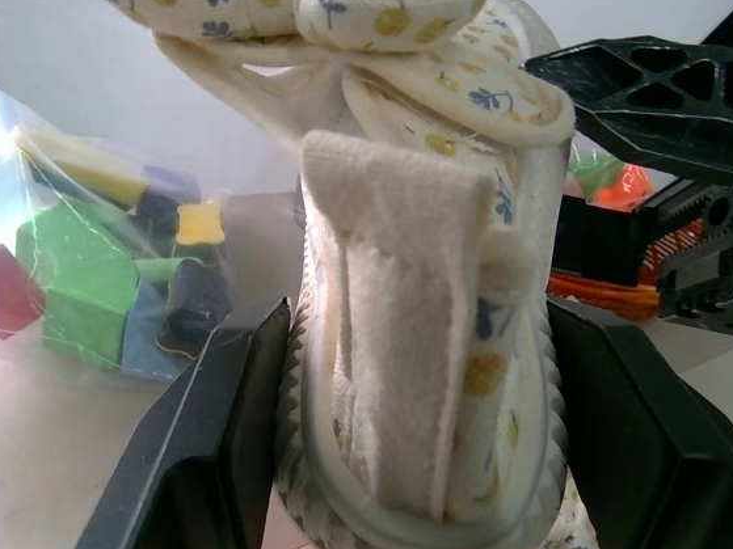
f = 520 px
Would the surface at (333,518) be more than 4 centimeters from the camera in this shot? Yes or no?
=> Yes.
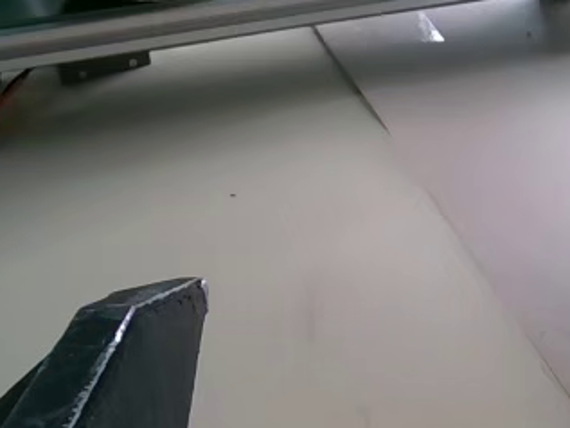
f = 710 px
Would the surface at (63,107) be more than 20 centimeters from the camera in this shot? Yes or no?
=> Yes.
